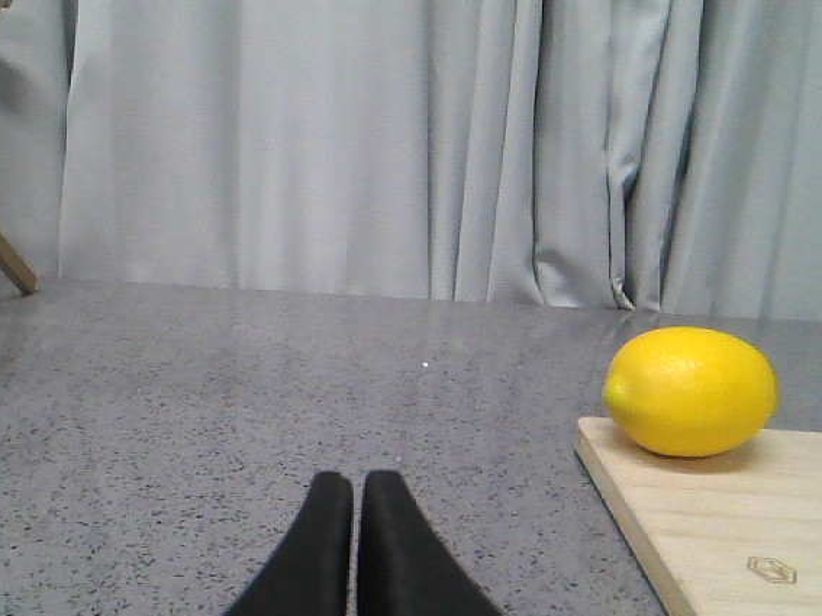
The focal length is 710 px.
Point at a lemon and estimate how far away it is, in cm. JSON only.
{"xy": [692, 390], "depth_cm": 33.4}
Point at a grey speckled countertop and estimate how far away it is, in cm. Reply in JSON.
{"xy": [213, 421], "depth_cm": 42.0}
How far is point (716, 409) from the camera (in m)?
0.333
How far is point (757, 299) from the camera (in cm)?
74.3
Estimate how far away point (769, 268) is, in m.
0.739
